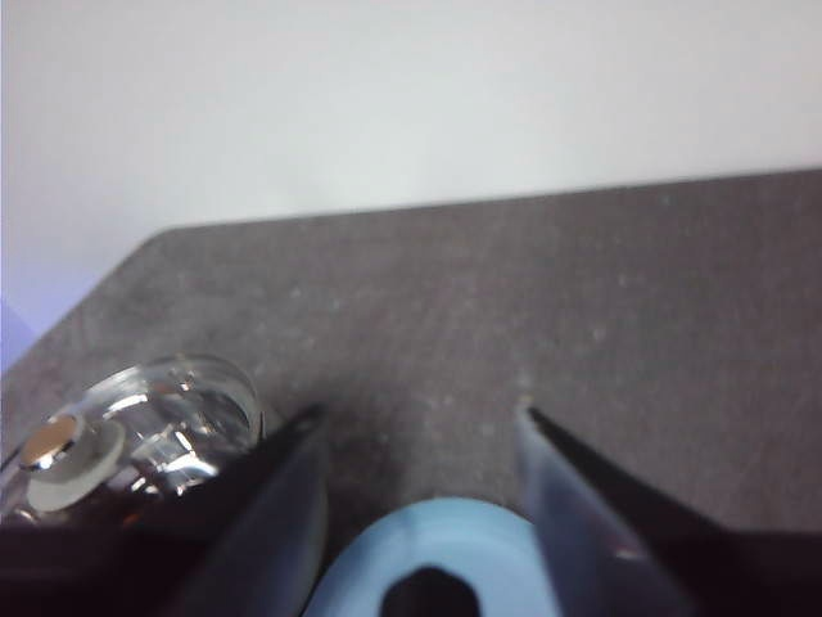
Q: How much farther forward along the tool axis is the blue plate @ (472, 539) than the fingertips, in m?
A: 0.231
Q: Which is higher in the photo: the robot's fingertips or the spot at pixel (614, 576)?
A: The robot's fingertips.
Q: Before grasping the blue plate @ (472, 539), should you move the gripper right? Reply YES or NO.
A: YES.
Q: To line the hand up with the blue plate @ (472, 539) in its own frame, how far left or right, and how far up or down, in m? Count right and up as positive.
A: [0.039, -0.251]
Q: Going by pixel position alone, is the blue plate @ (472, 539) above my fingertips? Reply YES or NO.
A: NO.
